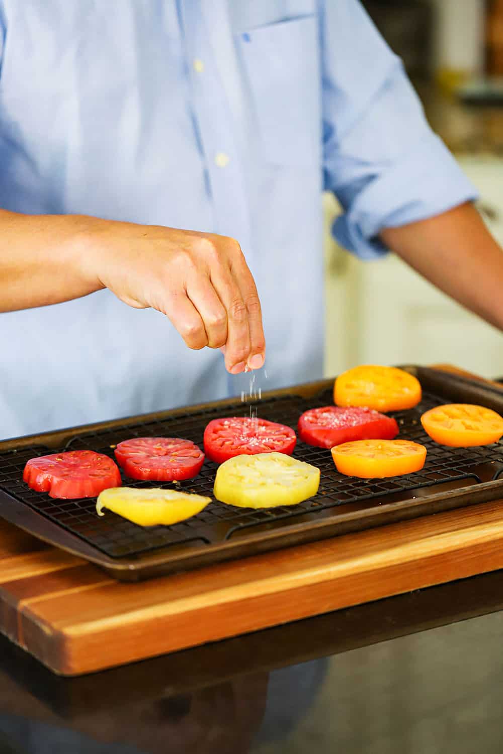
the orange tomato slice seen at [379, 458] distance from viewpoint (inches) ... 46.9
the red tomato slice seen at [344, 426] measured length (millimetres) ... 82
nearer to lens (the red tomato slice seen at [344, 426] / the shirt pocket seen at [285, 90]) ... red tomato slice
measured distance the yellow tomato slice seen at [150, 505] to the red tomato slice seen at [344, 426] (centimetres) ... 24.6
